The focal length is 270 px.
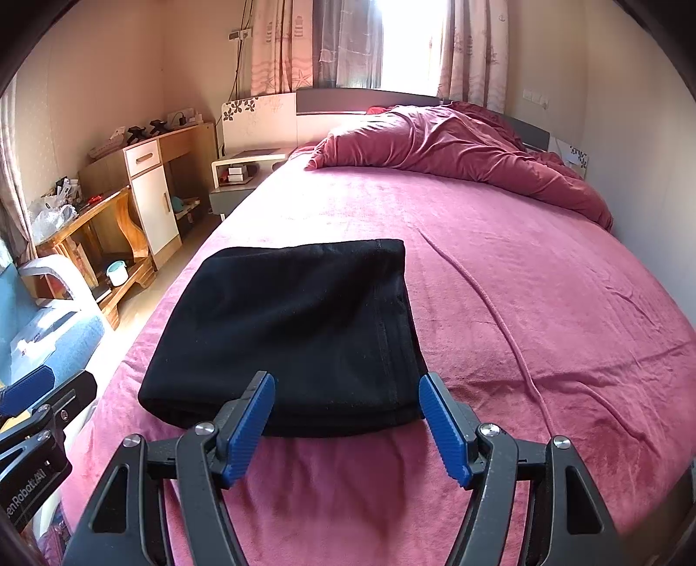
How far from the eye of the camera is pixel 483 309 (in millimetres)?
357

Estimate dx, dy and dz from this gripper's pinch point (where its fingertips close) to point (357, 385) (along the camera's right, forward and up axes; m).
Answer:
(0.009, 0.075, -0.028)

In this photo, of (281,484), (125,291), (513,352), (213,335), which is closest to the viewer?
(281,484)

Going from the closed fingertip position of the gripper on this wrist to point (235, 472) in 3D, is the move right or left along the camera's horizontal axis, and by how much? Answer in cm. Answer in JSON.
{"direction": "left", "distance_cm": 3.3}

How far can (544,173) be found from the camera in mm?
866

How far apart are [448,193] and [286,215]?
53.4 cm

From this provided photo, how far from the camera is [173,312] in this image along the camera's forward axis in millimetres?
267

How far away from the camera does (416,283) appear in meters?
0.404

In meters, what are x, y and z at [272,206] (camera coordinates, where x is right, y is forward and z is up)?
(-0.190, 0.659, 0.256)

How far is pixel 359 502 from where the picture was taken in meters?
0.187

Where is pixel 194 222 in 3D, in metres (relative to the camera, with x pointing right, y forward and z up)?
(-1.100, 1.677, 0.595)

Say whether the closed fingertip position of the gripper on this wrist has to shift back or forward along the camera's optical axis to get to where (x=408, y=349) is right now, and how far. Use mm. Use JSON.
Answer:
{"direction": "forward", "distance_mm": 92}

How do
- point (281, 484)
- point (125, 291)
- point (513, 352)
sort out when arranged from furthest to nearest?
point (125, 291)
point (513, 352)
point (281, 484)

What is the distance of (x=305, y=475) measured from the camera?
205mm

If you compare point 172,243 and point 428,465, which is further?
point 172,243

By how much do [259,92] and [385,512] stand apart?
2.071 metres

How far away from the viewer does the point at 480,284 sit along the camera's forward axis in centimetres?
40.3

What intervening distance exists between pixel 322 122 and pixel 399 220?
1333mm

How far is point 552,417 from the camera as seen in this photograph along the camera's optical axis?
0.753 feet

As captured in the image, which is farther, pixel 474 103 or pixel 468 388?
pixel 474 103

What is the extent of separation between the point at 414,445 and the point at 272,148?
1.881 meters

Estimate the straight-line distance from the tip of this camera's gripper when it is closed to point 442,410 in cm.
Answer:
5.4

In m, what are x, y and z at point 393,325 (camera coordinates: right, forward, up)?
(0.044, 0.243, -0.020)

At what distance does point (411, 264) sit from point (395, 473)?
0.327 m

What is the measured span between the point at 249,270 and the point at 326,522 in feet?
0.897

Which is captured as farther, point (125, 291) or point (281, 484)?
point (125, 291)

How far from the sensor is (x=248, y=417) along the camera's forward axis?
0.083 m
